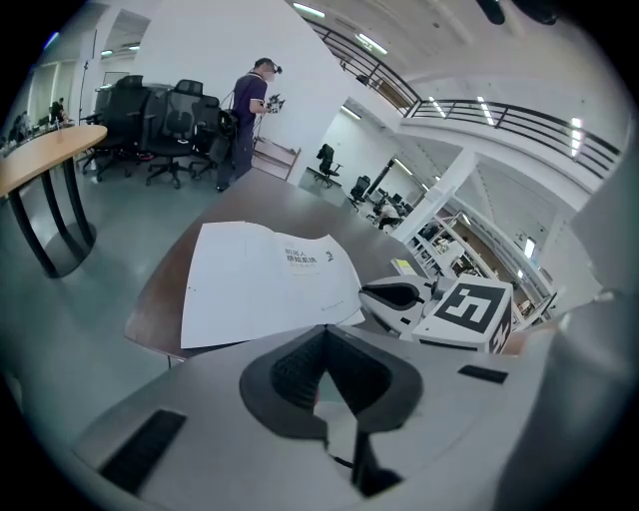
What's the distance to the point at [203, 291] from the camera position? That's 0.7ft.
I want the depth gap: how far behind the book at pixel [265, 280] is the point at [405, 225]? The point at [405, 225] is farther by 7.1ft.
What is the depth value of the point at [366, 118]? 12.5ft or so.
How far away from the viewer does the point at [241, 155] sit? Maybe 4.4ft.
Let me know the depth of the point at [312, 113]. I'd estimate 5.9ft.
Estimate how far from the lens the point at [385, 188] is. Approximately 18.5ft.
